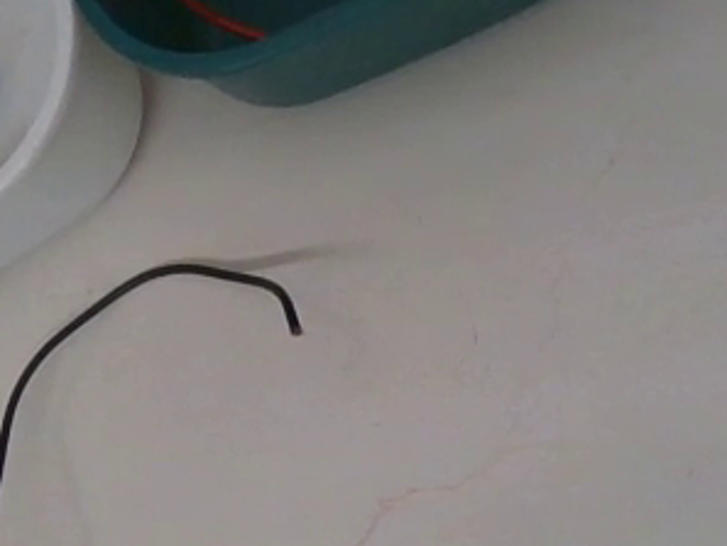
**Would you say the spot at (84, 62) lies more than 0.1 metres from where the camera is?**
yes

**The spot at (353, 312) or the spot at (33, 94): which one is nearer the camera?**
Closer: the spot at (353, 312)

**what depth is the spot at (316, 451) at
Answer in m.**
Approximately 0.292 metres.

